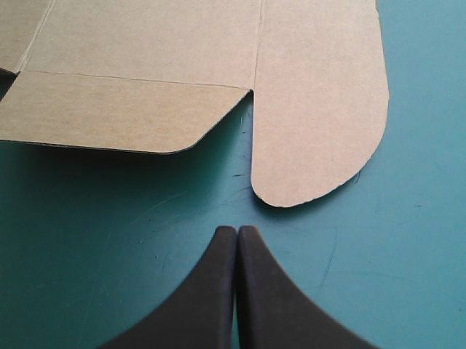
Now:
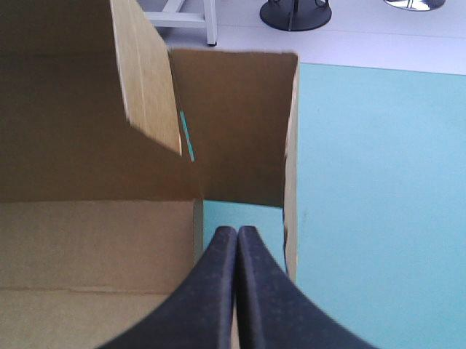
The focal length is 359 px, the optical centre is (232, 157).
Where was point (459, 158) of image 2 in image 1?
out of view
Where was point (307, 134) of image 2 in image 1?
out of view
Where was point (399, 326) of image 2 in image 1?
[436, 95]
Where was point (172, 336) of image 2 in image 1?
on the gripper
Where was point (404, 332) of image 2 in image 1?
[443, 102]
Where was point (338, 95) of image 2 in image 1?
out of view
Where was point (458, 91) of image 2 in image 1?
out of view
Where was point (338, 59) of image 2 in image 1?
out of view
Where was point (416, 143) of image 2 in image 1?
out of view
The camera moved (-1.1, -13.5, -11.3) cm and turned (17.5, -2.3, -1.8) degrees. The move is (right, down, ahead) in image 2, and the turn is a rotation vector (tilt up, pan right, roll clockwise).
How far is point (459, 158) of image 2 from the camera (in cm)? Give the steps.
Same point in image 1: out of view, so can't triangulate
Depth ≈ 52.3 cm
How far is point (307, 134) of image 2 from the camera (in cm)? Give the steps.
Same point in image 1: out of view, so can't triangulate
Depth ≈ 56.7 cm
